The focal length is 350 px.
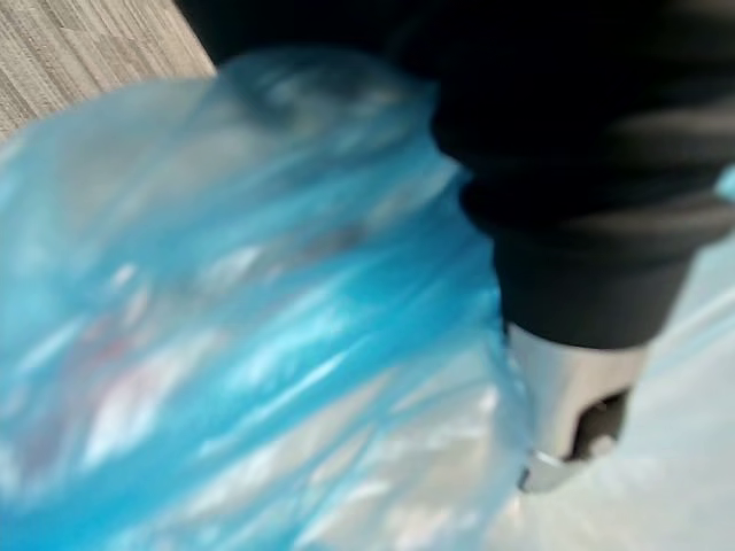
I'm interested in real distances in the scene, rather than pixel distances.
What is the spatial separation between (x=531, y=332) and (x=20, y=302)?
240mm

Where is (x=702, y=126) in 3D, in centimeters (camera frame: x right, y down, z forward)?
(12.8, -6.3, 13.7)

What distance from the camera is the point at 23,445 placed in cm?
15.2

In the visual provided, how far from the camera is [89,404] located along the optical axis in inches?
6.35

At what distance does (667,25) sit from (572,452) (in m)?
0.180

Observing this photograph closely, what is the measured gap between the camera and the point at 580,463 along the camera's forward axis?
0.185 meters

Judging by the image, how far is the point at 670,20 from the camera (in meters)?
0.117

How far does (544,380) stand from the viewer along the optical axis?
0.518 feet

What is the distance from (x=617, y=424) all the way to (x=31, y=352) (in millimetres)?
285

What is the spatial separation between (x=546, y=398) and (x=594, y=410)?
0.071ft

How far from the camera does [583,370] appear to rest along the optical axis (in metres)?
0.188

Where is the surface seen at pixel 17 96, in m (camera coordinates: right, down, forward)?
(-0.688, -0.359, 0.646)

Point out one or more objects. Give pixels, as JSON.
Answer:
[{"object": "bag", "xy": [229, 343]}]

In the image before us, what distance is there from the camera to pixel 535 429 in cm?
17.5

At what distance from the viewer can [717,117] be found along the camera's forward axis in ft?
0.449
